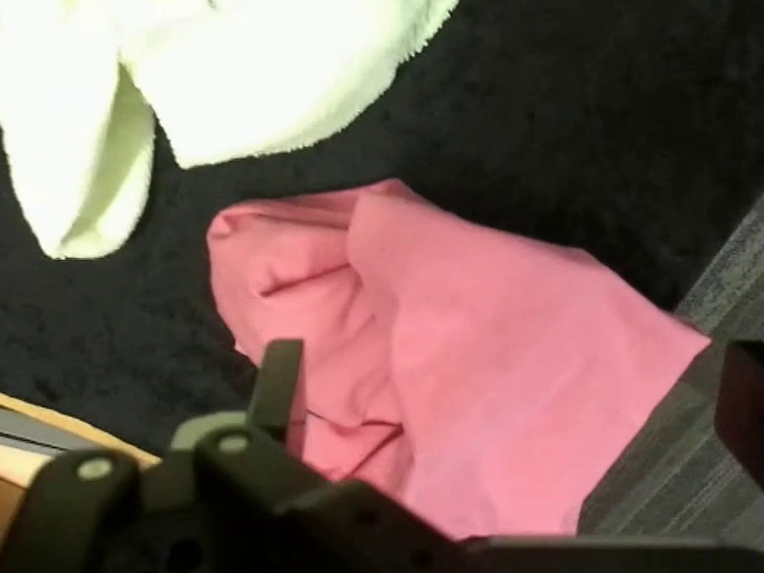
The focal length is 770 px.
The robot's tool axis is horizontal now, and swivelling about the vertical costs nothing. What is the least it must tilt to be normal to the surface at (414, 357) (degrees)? 78
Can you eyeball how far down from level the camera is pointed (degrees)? 63
